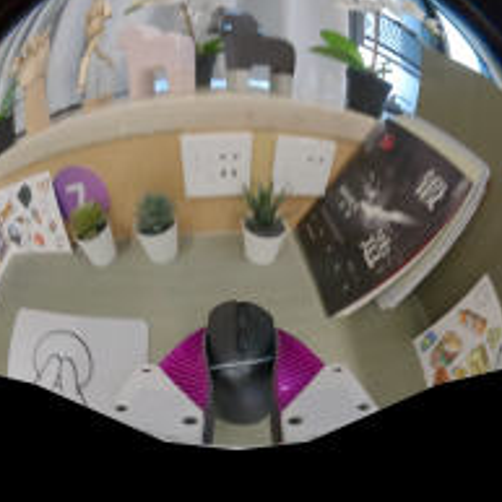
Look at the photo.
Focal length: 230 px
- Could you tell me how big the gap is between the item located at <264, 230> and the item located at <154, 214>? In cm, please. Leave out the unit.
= 9
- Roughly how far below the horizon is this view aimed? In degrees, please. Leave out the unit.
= 46
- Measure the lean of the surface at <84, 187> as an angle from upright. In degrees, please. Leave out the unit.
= 2
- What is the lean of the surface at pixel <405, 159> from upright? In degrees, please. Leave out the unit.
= 26
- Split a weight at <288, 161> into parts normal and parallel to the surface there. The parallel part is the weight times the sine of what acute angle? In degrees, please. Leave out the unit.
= 88
